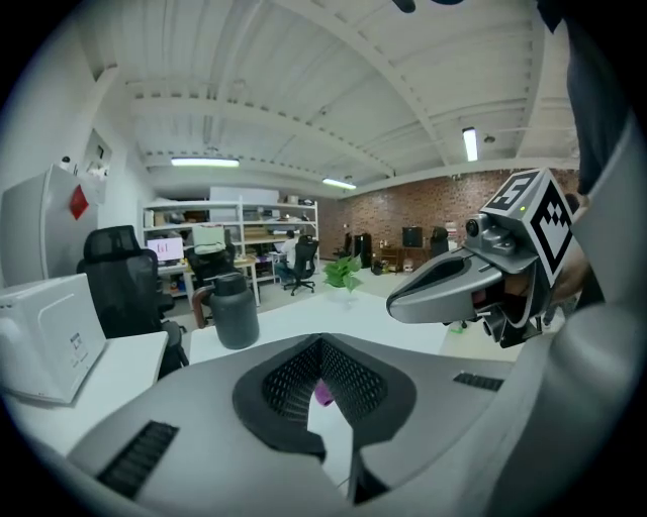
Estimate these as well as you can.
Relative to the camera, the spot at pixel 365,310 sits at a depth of 0.61 m.
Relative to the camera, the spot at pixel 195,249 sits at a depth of 1.16 m.
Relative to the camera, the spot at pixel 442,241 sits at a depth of 1.69 m.
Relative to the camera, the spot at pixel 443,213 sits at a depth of 3.14 m.
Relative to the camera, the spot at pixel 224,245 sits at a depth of 1.35 m.
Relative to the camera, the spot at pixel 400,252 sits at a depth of 3.83 m.
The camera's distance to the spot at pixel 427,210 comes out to 3.42 m.
